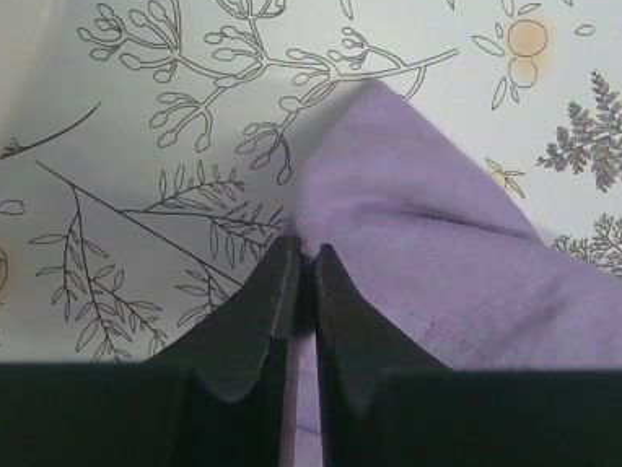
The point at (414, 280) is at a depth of 17.5 cm.
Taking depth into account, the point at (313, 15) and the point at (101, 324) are 10.0 cm apart.
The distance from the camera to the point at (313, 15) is 16.8 cm.
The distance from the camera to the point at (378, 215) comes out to 17.0 cm.
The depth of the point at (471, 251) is 17.6 cm.
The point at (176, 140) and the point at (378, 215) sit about 5.7 cm from each other.
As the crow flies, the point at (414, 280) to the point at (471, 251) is 1.8 cm.
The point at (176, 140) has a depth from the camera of 16.6 cm.
